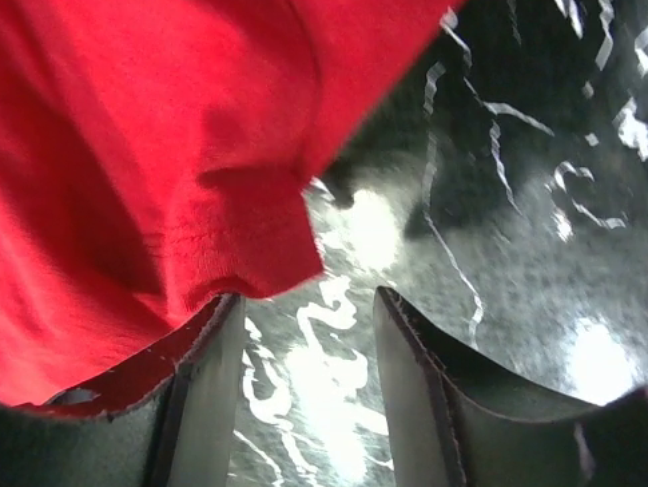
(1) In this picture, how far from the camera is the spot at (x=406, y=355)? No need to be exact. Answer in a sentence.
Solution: The spot at (x=406, y=355) is at a depth of 10 centimeters.
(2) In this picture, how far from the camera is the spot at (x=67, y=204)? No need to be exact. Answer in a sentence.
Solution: The spot at (x=67, y=204) is at a depth of 16 centimeters.
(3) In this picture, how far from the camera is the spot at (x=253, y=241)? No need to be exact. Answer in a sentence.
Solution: The spot at (x=253, y=241) is at a depth of 15 centimeters.
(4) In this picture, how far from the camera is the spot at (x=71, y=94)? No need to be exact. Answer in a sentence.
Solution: The spot at (x=71, y=94) is at a depth of 15 centimeters.
